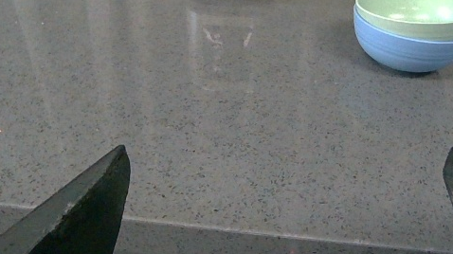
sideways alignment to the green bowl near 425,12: 21.0 centimeters to the right
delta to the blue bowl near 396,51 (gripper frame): 14.6 centimeters to the right; 10.1 centimeters down; 27.7 centimeters forward
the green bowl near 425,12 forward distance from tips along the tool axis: 36.4 centimeters
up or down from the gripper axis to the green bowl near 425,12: down
